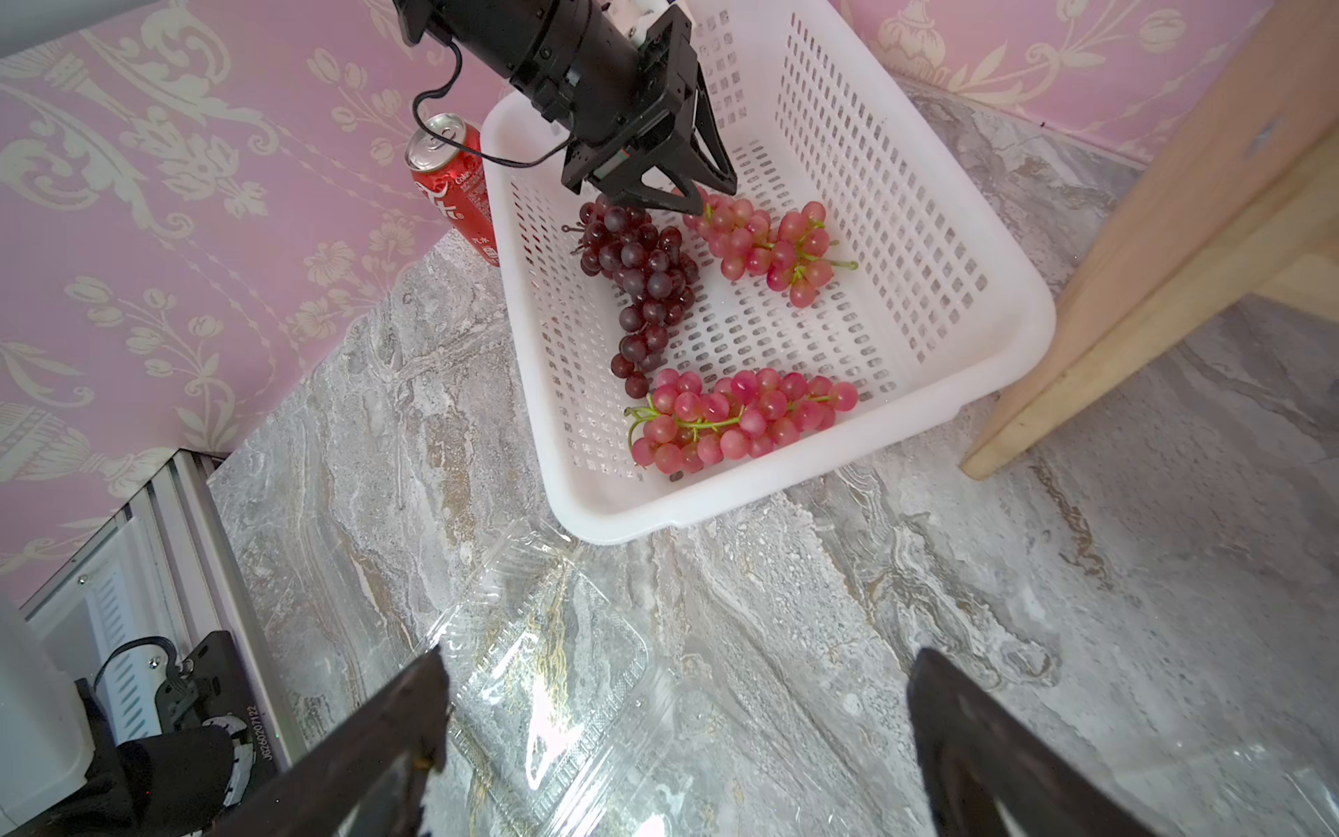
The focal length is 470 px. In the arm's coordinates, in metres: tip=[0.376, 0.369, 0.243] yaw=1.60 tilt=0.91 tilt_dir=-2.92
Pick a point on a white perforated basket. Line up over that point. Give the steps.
White perforated basket: at (927, 326)
Where the gripper would land: (757, 651)
Gap right in the image: about 0.120 m
Gap up in the image: about 0.174 m
Image right, in the arm's axes = (cos(yaw), sin(yaw)) = (cos(1.60), sin(1.60)) = (-0.029, 1.000)
Image up, in the arm's axes = (-sin(yaw), cos(yaw)) = (-1.000, -0.029)
Move = gap right * image right + gap up * image up = 0.120 * (-0.029, 1.000) + 0.174 * (-1.000, -0.029) = (-0.177, 0.115) m
New position = tip + move = (0.376, 0.369) + (-0.177, 0.115) = (0.199, 0.484) m
Length of the move = sqrt((-0.177)^2 + 0.115^2) = 0.211 m
Lined up already (within 0.02 m)? 0.211 >= 0.02, so no
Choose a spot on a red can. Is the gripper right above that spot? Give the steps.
Red can: at (448, 172)
Where the gripper would land: (757, 651)
Gap right in the image: about -0.205 m
Gap up in the image: about 0.307 m
Image right, in the arm's axes = (cos(yaw), sin(yaw)) = (cos(1.60), sin(1.60)) = (-0.029, 1.000)
Image up, in the arm's axes = (-sin(yaw), cos(yaw)) = (-1.000, -0.029)
Move = gap right * image right + gap up * image up = -0.205 * (-0.029, 1.000) + 0.307 * (-1.000, -0.029) = (-0.301, -0.214) m
New position = tip + move = (0.376, 0.369) + (-0.301, -0.214) = (0.075, 0.155) m
Length of the move = sqrt((-0.301)^2 + (-0.214)^2) = 0.369 m
Lined up (within 0.02 m)? 0.369 >= 0.02, so no
